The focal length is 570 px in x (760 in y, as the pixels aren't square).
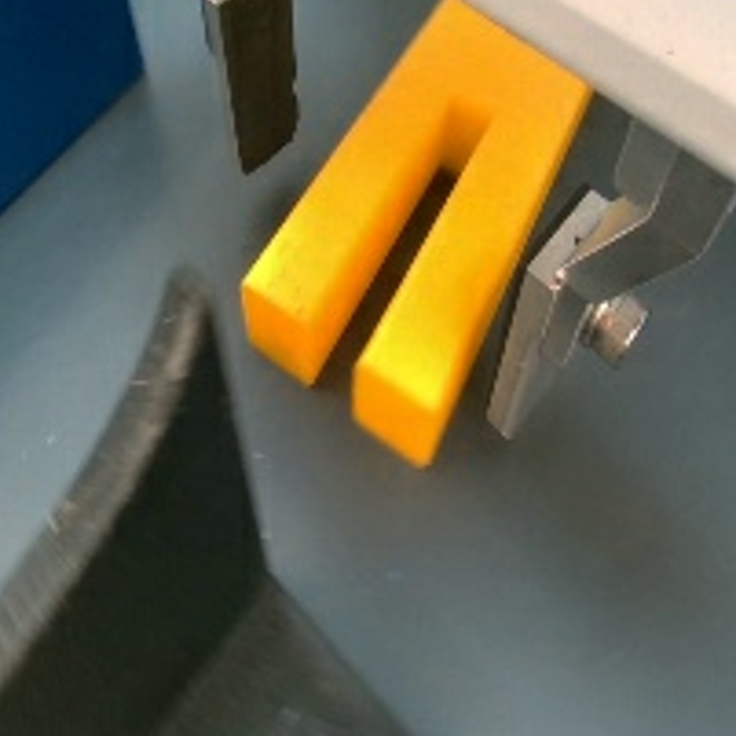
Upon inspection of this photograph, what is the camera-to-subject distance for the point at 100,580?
0.068m

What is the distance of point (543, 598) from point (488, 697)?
21 millimetres

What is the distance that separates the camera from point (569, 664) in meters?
0.121

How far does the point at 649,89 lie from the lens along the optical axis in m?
0.065

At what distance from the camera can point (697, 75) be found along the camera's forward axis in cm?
6.1

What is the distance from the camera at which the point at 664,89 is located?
63 millimetres

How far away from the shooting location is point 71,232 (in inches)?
6.53

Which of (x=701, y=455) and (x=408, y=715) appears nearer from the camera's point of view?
(x=408, y=715)

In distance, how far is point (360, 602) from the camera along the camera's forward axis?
0.125 metres

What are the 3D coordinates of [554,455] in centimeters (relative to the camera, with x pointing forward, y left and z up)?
(14.2, -4.6, -1.6)

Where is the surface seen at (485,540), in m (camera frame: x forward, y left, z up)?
(0.132, -0.027, -0.030)

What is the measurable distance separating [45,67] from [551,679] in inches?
7.16

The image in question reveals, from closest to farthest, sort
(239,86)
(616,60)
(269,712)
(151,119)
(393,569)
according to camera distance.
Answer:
(616,60), (269,712), (393,569), (239,86), (151,119)

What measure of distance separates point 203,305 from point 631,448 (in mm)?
118

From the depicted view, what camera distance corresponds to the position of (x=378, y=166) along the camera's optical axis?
0.502 feet

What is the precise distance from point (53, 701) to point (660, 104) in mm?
91

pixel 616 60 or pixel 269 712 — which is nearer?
pixel 616 60

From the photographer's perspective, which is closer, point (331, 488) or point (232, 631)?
point (232, 631)

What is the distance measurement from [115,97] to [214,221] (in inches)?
2.27

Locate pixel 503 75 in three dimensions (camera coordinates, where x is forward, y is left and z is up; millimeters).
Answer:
(172, -41, 66)

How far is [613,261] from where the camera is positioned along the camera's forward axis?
0.339ft

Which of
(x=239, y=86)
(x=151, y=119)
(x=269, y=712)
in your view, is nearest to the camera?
(x=269, y=712)

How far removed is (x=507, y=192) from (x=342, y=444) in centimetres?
6.6
